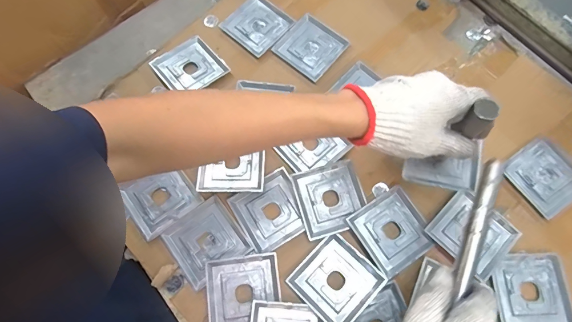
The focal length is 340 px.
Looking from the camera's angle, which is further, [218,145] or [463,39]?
[463,39]

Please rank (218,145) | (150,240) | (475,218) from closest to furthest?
1. (218,145)
2. (475,218)
3. (150,240)

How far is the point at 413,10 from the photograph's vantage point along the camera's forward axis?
0.560 metres

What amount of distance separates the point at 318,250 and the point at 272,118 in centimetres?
21.5

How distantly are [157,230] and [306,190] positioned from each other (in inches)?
8.22

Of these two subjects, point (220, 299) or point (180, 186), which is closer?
point (220, 299)

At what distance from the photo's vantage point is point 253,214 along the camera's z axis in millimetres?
465

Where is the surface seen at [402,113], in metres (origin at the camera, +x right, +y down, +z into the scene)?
(0.112, -0.046, 0.330)

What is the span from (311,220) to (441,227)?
169 mm

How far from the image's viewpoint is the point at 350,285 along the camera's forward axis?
425mm

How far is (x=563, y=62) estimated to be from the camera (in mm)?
516

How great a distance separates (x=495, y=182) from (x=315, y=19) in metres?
0.352

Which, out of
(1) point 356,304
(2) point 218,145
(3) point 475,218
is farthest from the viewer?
(1) point 356,304

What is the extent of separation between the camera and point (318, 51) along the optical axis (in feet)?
1.765

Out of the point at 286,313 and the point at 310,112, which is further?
the point at 286,313

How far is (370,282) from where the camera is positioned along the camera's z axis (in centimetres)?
42.7

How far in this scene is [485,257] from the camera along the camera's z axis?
1.413ft

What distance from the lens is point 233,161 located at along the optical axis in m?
0.481

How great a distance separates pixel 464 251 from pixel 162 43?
1.693 feet

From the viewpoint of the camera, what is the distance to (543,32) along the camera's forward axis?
0.518 metres

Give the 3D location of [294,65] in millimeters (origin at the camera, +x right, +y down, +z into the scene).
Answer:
(13, -147, 534)

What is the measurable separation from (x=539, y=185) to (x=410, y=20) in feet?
1.014

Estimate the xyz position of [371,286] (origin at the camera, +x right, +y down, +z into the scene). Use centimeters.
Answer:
(10.6, 15.5, 42.4)
